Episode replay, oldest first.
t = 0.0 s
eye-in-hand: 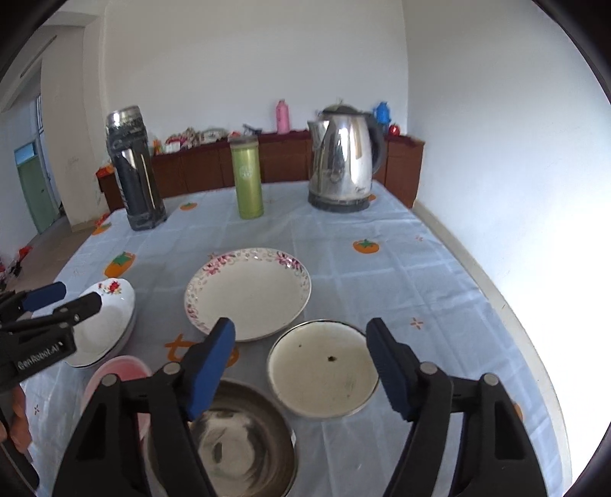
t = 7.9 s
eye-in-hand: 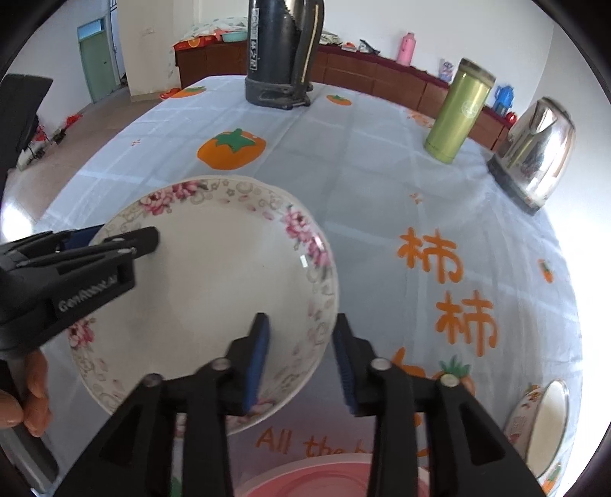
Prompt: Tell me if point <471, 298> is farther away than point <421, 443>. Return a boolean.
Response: True

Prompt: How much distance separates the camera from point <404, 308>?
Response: Relative to the camera, point <404, 308> sits at a depth of 17.2 centimetres.

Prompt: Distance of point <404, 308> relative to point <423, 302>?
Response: Straight-line distance, point <423, 302> to point <404, 308>: 2.1 centimetres.

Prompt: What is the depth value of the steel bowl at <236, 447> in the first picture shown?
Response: The estimated depth of the steel bowl at <236, 447> in the first picture shown from the camera is 14.6 centimetres.

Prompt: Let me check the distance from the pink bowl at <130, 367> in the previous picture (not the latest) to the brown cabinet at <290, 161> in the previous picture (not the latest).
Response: As the crow flies, the pink bowl at <130, 367> in the previous picture (not the latest) to the brown cabinet at <290, 161> in the previous picture (not the latest) is 215.3 centimetres.

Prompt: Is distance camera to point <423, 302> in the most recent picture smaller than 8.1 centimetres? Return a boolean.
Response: False

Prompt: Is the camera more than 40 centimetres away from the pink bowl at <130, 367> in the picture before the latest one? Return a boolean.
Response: False

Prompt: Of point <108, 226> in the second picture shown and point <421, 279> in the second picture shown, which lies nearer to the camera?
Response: Of point <108, 226> in the second picture shown and point <421, 279> in the second picture shown, the lower depth value goes to point <108, 226> in the second picture shown.

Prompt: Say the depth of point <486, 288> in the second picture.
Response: From the lens, point <486, 288> in the second picture is about 18.8 centimetres away.

